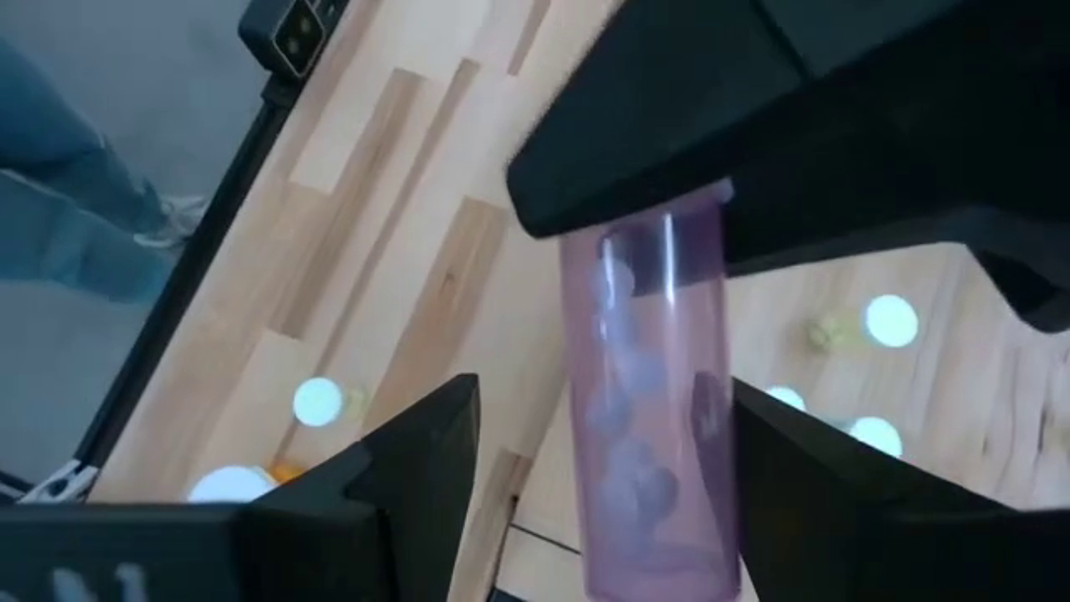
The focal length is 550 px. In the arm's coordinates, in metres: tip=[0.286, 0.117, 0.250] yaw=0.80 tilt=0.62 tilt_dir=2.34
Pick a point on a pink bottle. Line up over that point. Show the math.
Pink bottle: pixel (641, 261)
Where the gripper would land: (598, 395)
Offset right in the image ≈ 0.003 m
Offset up in the image ≈ 0.016 m
Image right, in the arm's axes = (cos(yaw), sin(yaw)) = (cos(0.80), sin(0.80)) = (0.697, 0.717)
Image up, in the arm's axes = (-sin(yaw), cos(yaw)) = (-0.717, 0.697)
Move = offset right · image right + offset up · image up = 0.003 · (0.697, 0.717) + 0.016 · (-0.717, 0.697) = (-0.009, 0.013) m
Target = tip + move = (0.286, 0.117) + (-0.009, 0.013) = (0.277, 0.130) m
Length of the move = √((-0.009)² + 0.013²) = 0.016 m
Lined up before the move (within 0.02 m)? 0.016 < 0.02, so yes
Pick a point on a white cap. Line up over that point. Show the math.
White cap: pixel (321, 395)
Where the gripper would land: (598, 395)
Offset right in the image ≈ -0.128 m
Offset up in the image ≈ 0.018 m
Image right, in the arm's axes = (cos(yaw), sin(yaw)) = (cos(0.80), sin(0.80)) = (0.697, 0.717)
Image up, in the arm's axes = (-sin(yaw), cos(yaw)) = (-0.717, 0.697)
Move = offset right · image right + offset up · image up = -0.128 · (0.697, 0.717) + 0.018 · (-0.717, 0.697) = (-0.102, -0.079) m
Target = tip + move = (0.286, 0.117) + (-0.102, -0.079) = (0.184, 0.038) m
Length of the move = √((-0.102)² + (-0.079)²) = 0.129 m
Lined up before the move (within 0.02 m)? 0.129 ≥ 0.02, so no
